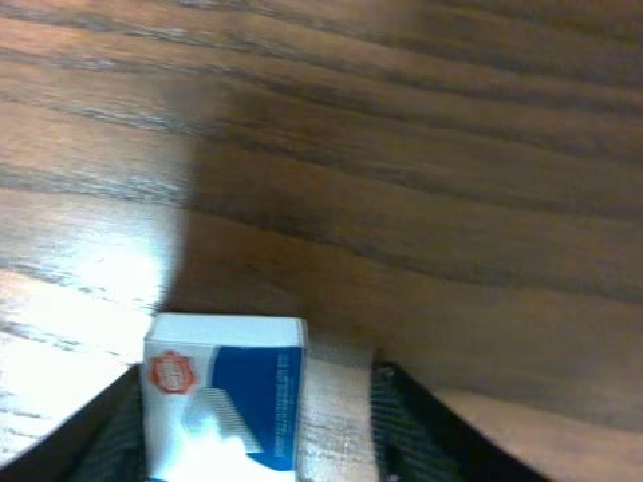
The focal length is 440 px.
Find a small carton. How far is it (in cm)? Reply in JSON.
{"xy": [221, 368], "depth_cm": 7.8}
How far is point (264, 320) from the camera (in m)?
0.089
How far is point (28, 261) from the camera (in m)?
0.094
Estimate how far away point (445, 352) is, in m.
0.095
